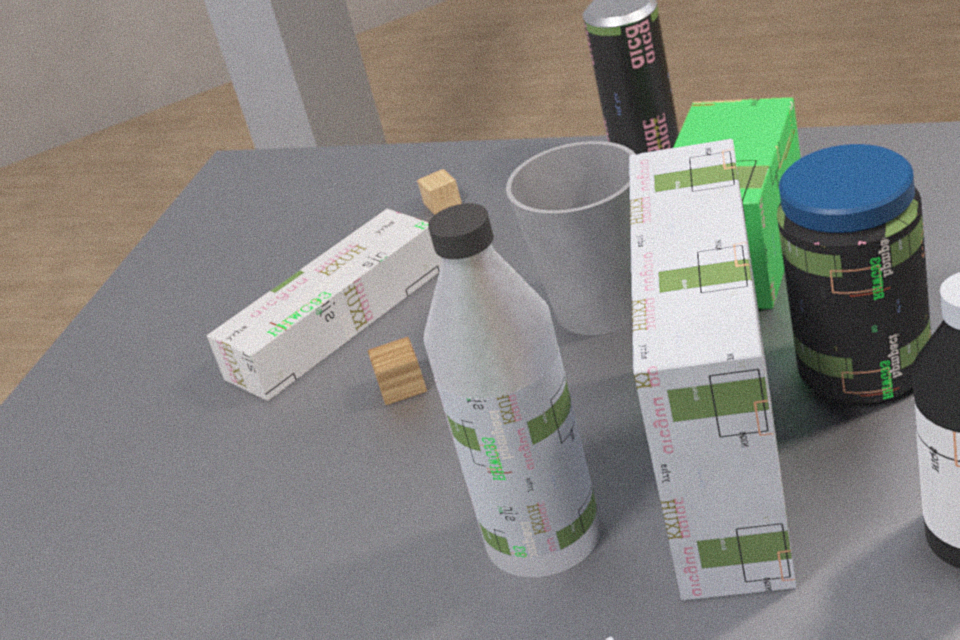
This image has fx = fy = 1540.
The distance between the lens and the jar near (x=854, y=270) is 83 centimeters.
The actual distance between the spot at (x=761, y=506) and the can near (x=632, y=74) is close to 43 centimeters.
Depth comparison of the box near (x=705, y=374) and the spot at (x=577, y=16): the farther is the spot at (x=577, y=16).
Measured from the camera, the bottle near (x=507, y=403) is 77 centimeters away.
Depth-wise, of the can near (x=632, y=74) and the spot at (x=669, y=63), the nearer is the can near (x=632, y=74).
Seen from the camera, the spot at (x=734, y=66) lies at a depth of 318 centimeters.
